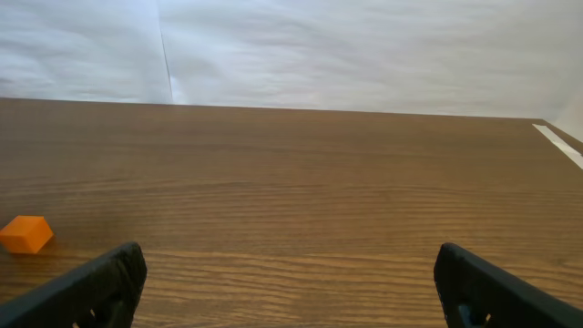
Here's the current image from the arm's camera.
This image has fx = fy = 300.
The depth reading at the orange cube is 0.281 m.
